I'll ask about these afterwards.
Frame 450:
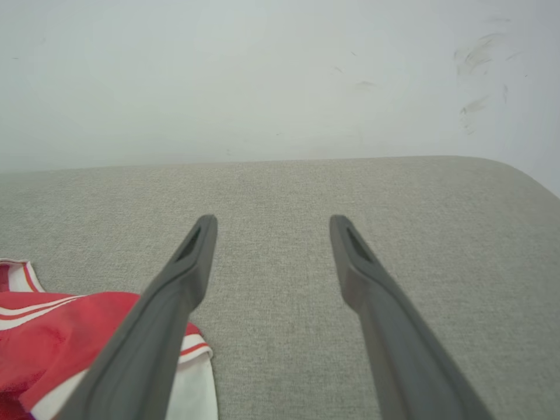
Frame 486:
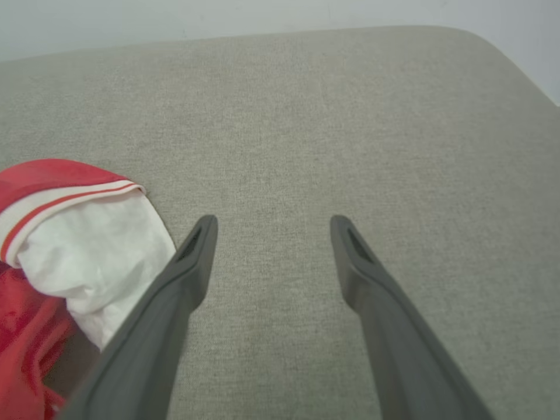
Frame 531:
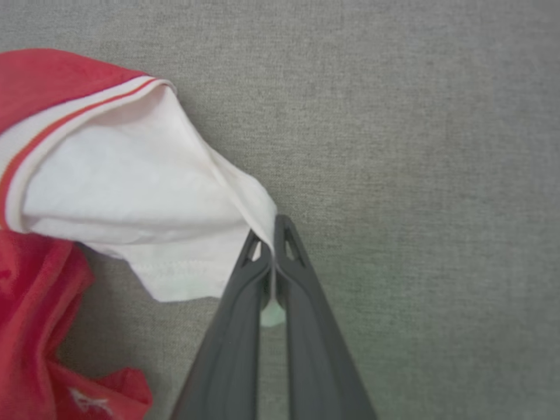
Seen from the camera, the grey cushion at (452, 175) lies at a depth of 0.14 m.
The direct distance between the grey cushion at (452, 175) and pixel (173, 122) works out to 0.13 m.
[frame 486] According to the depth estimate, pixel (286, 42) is 0.36 m from the camera.
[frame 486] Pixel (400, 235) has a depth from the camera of 0.20 m.
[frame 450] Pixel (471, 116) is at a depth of 0.55 m.
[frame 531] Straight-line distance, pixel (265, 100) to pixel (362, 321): 0.12 m.
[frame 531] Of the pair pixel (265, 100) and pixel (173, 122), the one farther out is pixel (265, 100).
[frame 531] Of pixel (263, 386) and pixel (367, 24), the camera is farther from pixel (367, 24).
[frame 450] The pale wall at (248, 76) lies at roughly 0.51 m from the camera.
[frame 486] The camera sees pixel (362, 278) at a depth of 0.08 m.
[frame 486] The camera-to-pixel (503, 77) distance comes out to 0.32 m.
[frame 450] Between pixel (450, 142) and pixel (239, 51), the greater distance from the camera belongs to pixel (450, 142).
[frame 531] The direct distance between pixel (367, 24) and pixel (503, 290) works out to 0.15 m.
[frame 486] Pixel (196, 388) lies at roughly 0.15 m from the camera.
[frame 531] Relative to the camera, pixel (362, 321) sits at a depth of 0.13 m.
